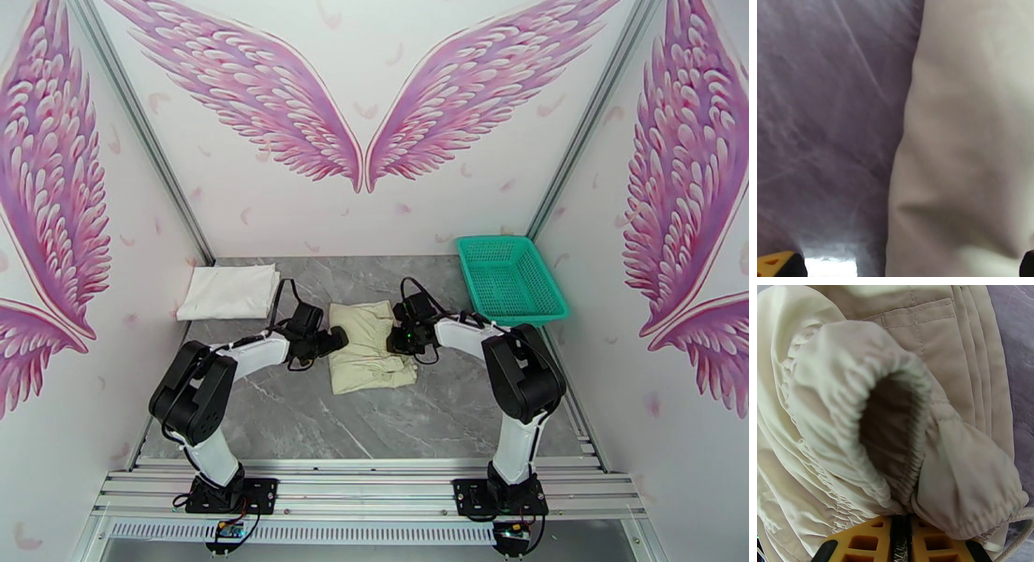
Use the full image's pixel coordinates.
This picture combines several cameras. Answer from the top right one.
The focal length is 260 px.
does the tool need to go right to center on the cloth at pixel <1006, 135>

Yep.

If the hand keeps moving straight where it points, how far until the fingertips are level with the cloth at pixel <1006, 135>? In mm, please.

23 mm.

